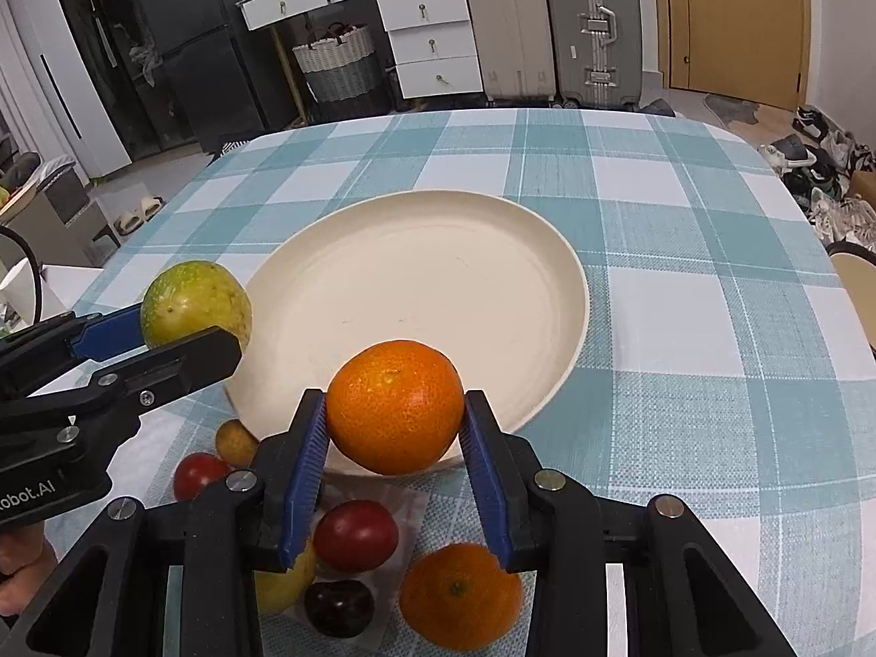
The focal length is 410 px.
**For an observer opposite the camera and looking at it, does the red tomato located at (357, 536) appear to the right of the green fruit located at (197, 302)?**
no

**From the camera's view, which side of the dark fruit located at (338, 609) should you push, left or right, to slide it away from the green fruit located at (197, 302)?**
left

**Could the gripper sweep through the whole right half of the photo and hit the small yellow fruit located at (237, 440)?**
no

